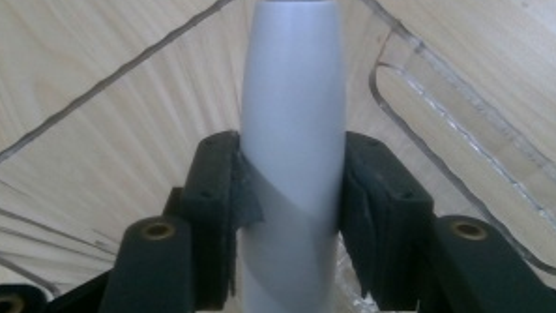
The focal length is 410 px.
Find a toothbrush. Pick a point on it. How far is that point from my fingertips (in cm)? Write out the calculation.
Where the fingertips would meet: pixel (281, 168), depth ~ 11.2 cm
Toothbrush: pixel (292, 83), depth ~ 8.1 cm
Ahead = object depth - fingertip depth = 8.1 - 11.2 = -3.1 cm
Right of the fingertips ~ 0.0 cm
Down from the fingertips ~ -1.9 cm
Distance = sqrt(ahead**2 + right**2 + down**2) = sqrt((-3.1)**2 + 0.0**2 + (-1.9)**2) = 3.6 cm
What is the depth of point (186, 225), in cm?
7.0
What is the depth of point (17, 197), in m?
0.191
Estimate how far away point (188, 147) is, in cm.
19.8
